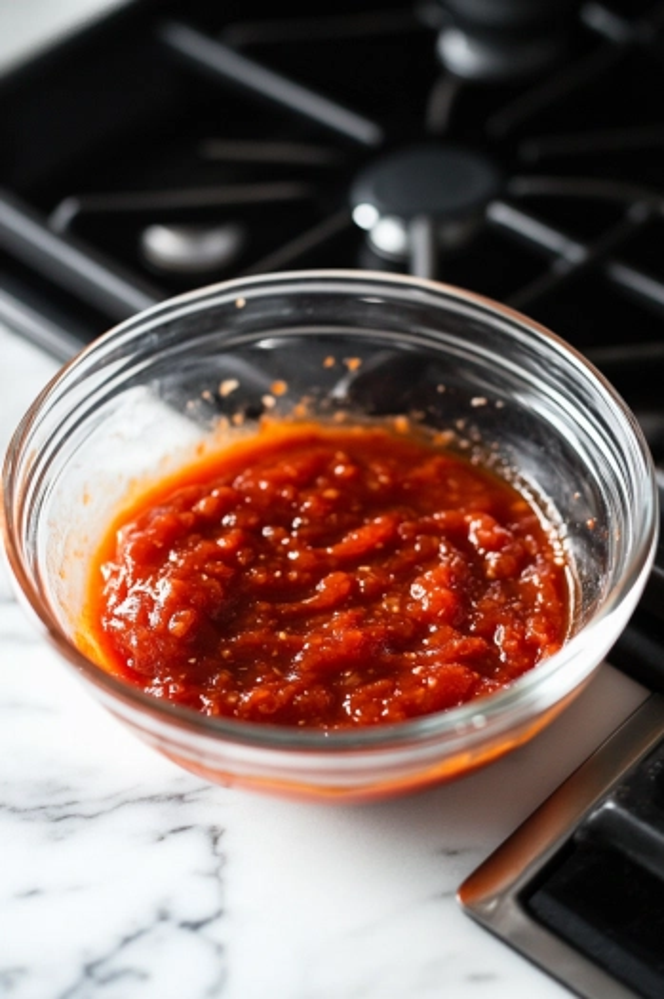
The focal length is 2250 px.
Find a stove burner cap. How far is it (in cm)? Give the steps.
Location: (423, 195)
Edge pixels: (352, 214), (499, 174)
Size in the image = sqrt((499 - 352)^2 + (214 - 174)^2) = 152 px
Real size: about 5.9 cm
Distance from the camera = focal length * real size / size in the image = 2250 * 5.9 / 152 = 87.3 cm
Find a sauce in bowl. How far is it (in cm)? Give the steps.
Location: (328, 579)
Edge pixels: (88, 590), (567, 571)
Size in the image = sqrt((567 - 88)^2 + (590 - 571)^2) = 479 px
Real size: about 15.2 cm
Distance from the camera = focal length * real size / size in the image = 2250 * 15.2 / 479 = 71.4 cm
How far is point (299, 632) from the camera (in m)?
0.697
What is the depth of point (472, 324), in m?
0.767
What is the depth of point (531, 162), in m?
0.909
